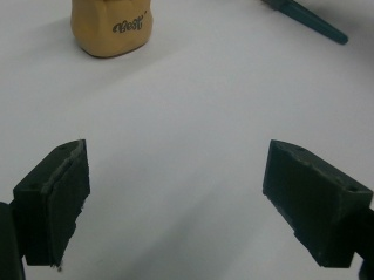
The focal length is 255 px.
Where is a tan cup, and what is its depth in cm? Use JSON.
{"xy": [111, 25], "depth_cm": 23.7}
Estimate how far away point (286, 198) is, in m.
0.087
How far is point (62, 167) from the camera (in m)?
0.078
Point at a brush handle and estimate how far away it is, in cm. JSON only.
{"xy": [309, 22], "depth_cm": 32.9}
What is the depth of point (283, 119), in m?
0.235
